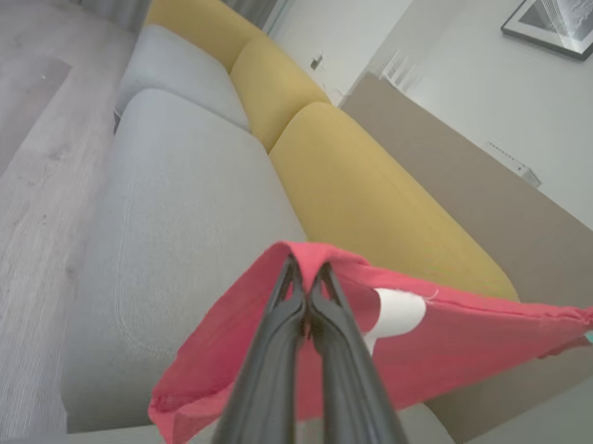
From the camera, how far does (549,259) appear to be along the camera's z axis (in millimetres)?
772

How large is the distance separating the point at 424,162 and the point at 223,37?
72.51 inches

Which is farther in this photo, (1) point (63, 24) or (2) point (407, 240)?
(1) point (63, 24)

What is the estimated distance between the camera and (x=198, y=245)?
2.107 ft

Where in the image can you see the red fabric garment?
(453, 340)

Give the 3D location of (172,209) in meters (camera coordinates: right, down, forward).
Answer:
(-0.280, -0.027, 0.688)

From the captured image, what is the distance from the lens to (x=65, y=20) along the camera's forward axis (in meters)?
2.150

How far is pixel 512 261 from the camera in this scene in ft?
2.764

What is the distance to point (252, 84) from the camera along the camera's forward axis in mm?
1888

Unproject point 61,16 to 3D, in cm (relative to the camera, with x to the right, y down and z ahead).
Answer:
(-167.5, -146.7, 214.7)

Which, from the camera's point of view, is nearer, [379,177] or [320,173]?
[379,177]

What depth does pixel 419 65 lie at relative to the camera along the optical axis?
167.9 cm

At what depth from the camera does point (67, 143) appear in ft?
3.948

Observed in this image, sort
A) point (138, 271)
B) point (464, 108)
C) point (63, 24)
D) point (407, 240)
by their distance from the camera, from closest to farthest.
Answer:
point (138, 271) < point (407, 240) < point (464, 108) < point (63, 24)

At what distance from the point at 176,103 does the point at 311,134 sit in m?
0.534

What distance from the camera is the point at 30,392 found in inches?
22.90

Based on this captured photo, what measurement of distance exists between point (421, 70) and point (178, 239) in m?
1.660

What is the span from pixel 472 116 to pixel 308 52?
129.1 centimetres
